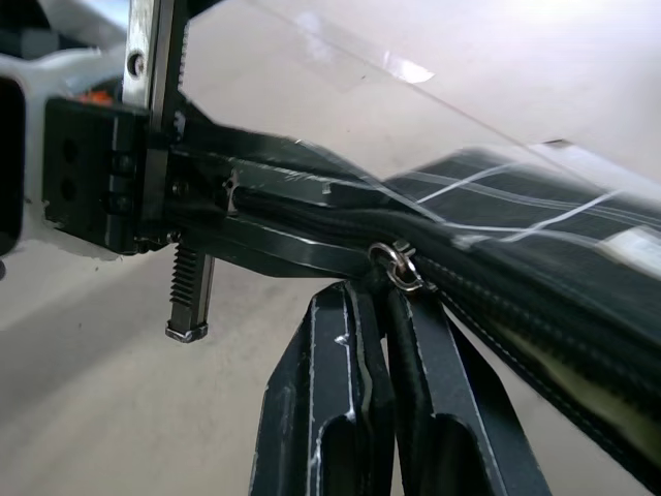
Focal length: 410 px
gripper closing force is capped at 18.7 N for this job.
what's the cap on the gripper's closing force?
18.7 N
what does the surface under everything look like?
it's a plain, pale, slightly shiny surface.
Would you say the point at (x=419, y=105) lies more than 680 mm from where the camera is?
no
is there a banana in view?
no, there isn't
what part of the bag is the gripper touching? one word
zipper
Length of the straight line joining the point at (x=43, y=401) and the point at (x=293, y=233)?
239 mm
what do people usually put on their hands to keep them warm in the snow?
gloves or mittens
